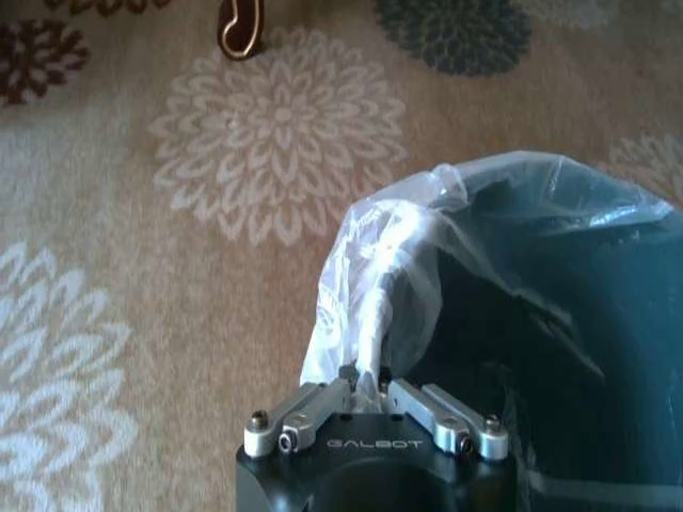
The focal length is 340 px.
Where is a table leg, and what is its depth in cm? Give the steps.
Location: (240, 26)
Endpoints: (218, 30), (261, 30)
Size in the image = 261 − 218 = 43 px
Actual size ≈ 8.3 cm
Depth = focal length × actual size ÷ size in the image = 340 × 8.3 ÷ 43 = 65.6 cm
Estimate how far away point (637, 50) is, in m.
0.789
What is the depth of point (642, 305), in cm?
21.5
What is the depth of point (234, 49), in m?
0.680
